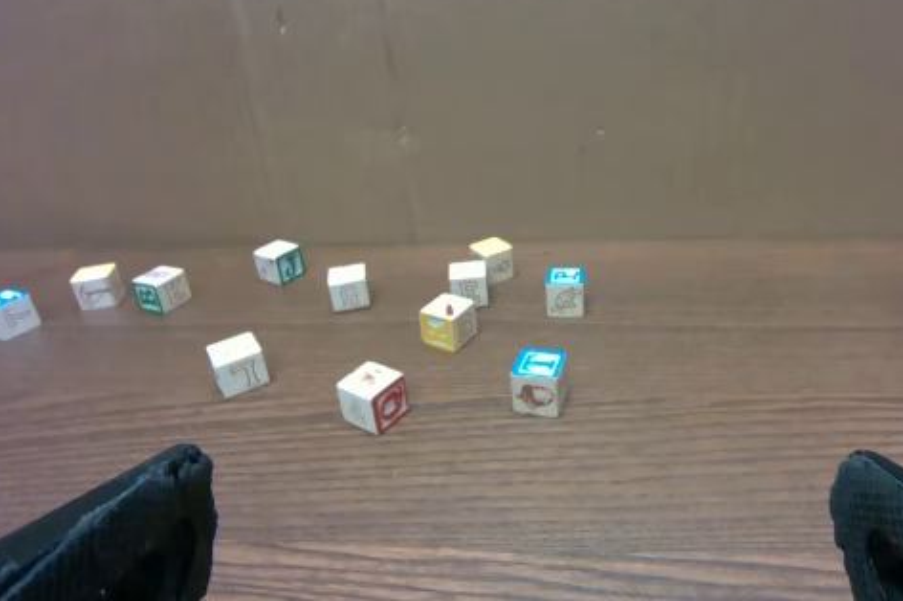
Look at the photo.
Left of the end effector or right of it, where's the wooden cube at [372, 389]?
Left.
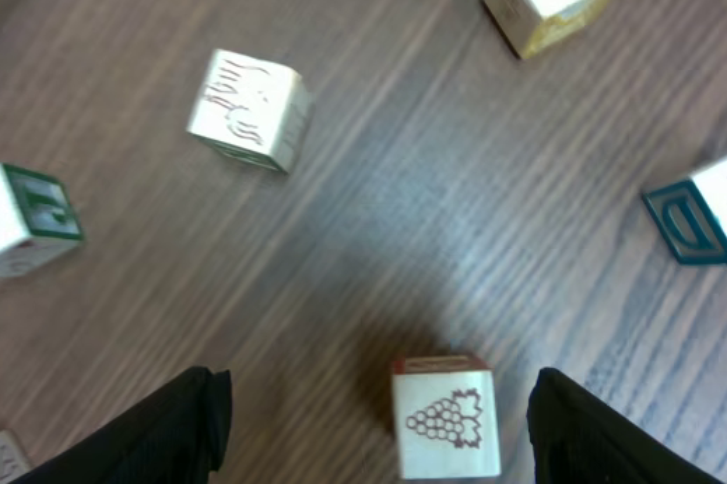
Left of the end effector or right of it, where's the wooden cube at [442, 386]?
Right.
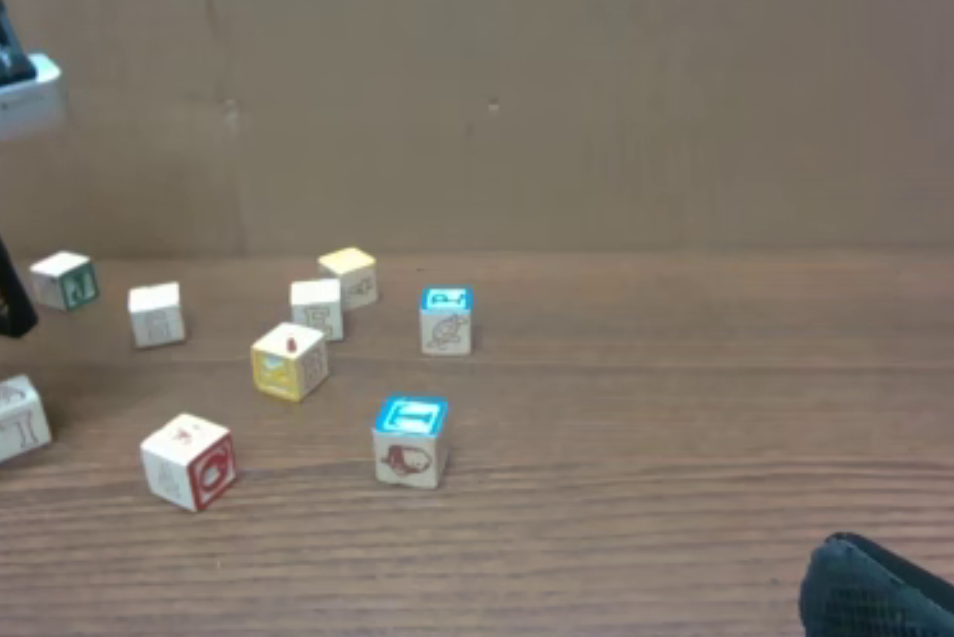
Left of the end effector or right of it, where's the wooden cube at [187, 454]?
Left.
